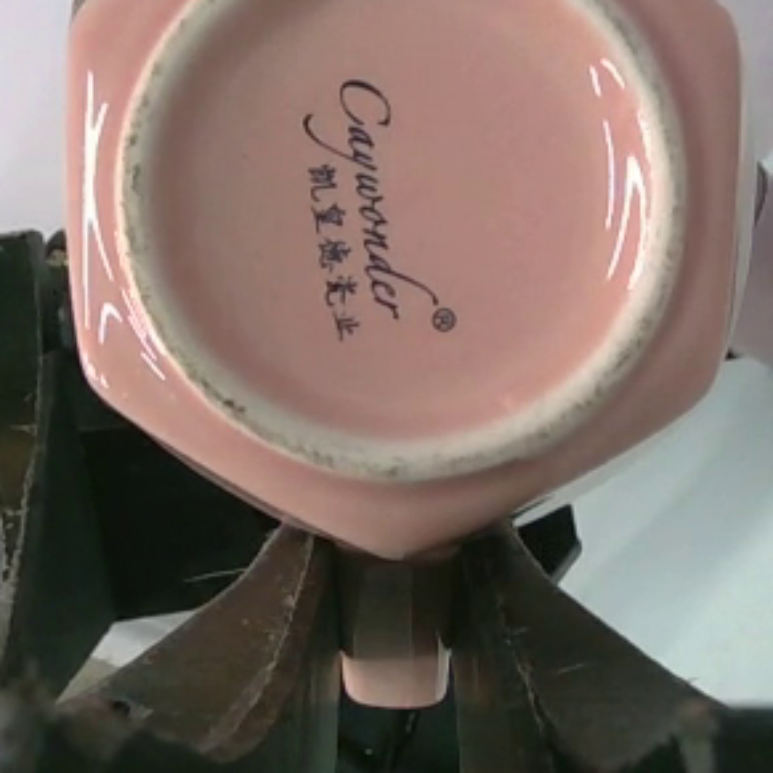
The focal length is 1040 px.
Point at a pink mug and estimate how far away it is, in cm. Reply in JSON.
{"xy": [423, 197], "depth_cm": 9.1}
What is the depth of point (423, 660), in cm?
12.6
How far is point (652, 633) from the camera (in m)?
0.58
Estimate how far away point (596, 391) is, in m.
0.09
